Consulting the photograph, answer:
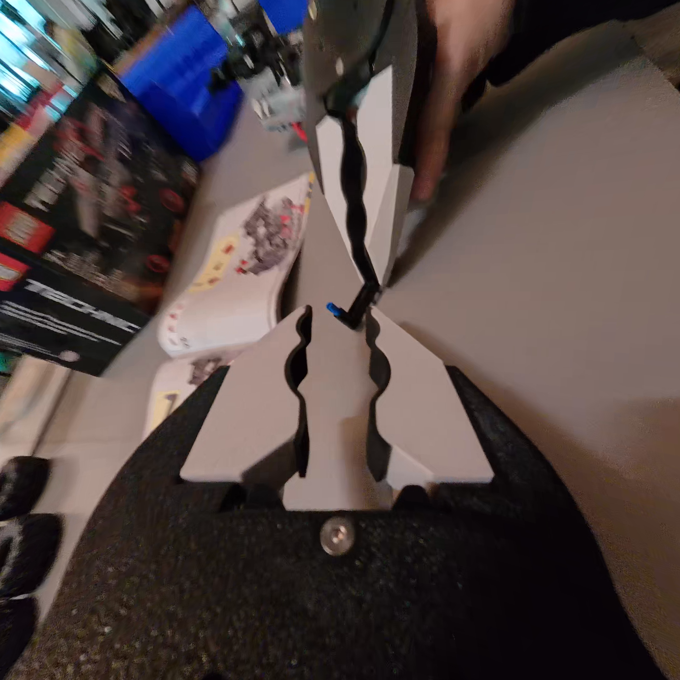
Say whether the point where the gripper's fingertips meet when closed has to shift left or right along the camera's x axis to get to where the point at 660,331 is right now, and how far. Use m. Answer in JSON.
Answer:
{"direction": "right", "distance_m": 0.131}

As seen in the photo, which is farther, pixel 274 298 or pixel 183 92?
pixel 183 92

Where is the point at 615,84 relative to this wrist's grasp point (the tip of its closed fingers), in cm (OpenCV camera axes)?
(16.6, -14.0, 2.0)

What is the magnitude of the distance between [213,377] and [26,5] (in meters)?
7.905

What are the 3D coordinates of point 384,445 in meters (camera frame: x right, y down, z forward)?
(0.011, 0.026, 0.071)

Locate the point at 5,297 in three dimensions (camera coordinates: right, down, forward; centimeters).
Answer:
(-27.8, -3.5, 23.7)

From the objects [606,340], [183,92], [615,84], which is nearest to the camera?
[606,340]

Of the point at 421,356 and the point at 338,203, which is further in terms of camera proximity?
the point at 338,203

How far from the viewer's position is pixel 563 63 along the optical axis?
0.197 m

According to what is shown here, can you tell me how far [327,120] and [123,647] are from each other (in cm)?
22.1

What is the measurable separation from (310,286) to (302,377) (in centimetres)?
12.8

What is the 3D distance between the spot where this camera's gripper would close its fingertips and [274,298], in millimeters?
76

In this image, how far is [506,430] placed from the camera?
0.074 metres

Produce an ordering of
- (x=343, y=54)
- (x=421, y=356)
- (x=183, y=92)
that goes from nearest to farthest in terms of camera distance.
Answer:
1. (x=421, y=356)
2. (x=343, y=54)
3. (x=183, y=92)

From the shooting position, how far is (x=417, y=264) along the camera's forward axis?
186 mm

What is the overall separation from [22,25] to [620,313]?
25.299 ft

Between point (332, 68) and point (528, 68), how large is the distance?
162 mm

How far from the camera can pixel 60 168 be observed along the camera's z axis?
0.262 metres

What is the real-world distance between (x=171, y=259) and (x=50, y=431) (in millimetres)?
234

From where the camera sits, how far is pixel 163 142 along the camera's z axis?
373 millimetres

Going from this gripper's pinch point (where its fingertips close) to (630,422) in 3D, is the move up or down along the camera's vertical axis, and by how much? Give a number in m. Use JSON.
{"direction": "down", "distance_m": 0.046}

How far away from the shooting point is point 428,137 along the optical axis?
15.6 centimetres

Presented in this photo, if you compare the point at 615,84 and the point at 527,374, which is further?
the point at 615,84

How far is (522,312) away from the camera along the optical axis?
14.4 cm

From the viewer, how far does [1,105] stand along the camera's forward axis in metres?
4.247

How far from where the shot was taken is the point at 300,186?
0.944 ft

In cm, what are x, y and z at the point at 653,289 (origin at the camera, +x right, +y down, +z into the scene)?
(13.5, -2.2, 12.3)
